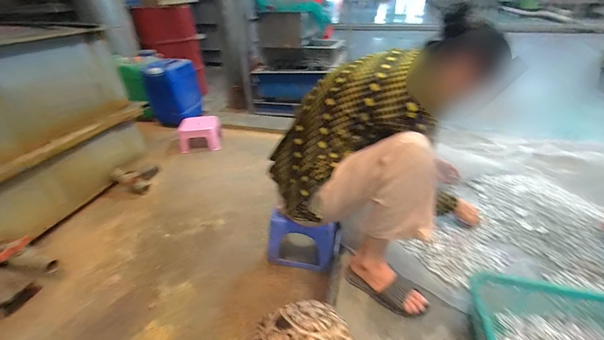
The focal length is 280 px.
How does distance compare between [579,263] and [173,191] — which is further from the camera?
[173,191]

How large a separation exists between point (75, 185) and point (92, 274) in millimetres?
599

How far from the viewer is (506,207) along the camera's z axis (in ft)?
3.351

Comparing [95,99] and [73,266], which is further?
[95,99]

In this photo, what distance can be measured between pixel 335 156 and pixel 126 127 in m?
1.167

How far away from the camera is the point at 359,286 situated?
2.551 feet

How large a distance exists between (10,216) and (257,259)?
1.122m

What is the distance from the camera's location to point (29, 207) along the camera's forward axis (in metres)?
1.245

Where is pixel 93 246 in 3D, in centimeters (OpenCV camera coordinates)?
(-83.1, 30.7, 110.5)

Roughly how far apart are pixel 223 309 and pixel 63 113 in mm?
984

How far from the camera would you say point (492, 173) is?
1.222 m

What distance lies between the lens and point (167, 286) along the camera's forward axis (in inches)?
38.29

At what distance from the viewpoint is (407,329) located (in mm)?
693

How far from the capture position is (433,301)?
0.762 m

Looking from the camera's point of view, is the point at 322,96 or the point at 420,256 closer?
the point at 322,96

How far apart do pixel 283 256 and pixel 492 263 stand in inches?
27.80

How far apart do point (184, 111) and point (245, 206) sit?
3.159 ft

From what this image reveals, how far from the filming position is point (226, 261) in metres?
1.045

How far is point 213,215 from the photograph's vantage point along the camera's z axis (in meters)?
1.289

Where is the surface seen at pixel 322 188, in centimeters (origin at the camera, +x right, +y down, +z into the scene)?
(5.2, 4.7, 71.4)

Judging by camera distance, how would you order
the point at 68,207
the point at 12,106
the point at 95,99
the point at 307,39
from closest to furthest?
the point at 12,106 < the point at 95,99 < the point at 68,207 < the point at 307,39

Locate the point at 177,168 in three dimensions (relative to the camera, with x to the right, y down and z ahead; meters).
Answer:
(-0.722, -0.006, 1.611)

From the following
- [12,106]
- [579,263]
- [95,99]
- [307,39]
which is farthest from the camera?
[307,39]
